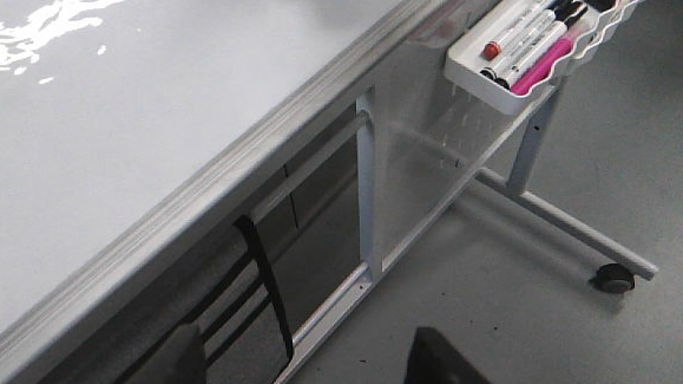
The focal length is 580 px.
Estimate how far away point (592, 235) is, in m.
1.11
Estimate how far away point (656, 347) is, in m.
1.06
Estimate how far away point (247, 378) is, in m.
0.56
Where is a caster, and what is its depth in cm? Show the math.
Location: (612, 279)
Edges: (611, 264), (611, 293)
Apparent size = 293 - 264 = 29 px
Physical size ~ 5.6 cm
Distance = focal length * physical size / apparent size = 580 * 5.6 / 29 = 112.0 cm
